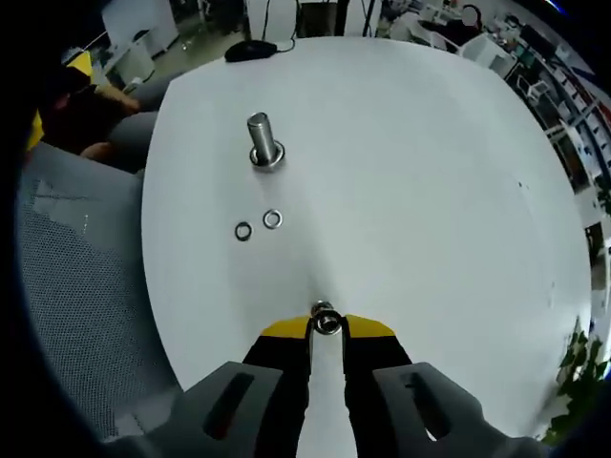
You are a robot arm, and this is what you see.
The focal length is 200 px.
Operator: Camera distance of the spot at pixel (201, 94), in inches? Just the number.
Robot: 9.8
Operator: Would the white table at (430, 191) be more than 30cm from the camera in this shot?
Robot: no
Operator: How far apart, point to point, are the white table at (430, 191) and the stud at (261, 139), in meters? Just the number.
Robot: 0.192
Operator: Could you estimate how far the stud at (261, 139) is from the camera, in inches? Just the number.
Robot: 6.4
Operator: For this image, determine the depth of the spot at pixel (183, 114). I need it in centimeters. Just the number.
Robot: 23.5
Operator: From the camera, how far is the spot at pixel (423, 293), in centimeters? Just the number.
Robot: 17.9
